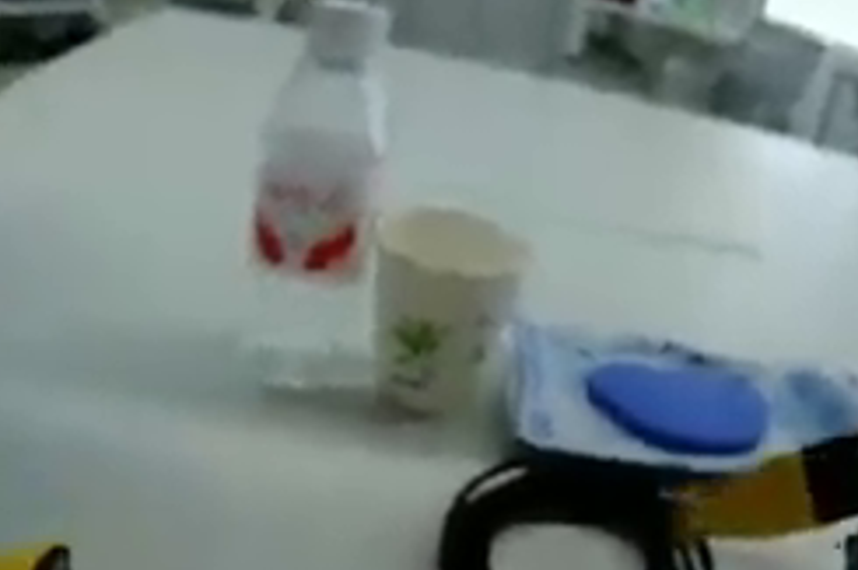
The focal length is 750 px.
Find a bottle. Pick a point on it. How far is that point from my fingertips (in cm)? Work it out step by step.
Where the fingertips would meet: at (423, 521), depth: about 12.4 cm
Bottle: at (313, 180), depth: about 30.2 cm
Forward = object depth - fingertip depth = 30.2 - 12.4 = 17.8 cm
Right of the fingertips: about -4.9 cm
Down from the fingertips: about -7.3 cm
Straight-line distance = sqrt(forward^2 + right^2 + down^2) = sqrt(17.8^2 + (-4.9)^2 + (-7.3)^2) = 19.9 cm
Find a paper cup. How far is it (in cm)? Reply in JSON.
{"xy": [446, 291], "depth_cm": 31.6}
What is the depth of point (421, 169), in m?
0.662
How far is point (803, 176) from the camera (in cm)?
102.0
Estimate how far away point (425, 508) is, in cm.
29.3
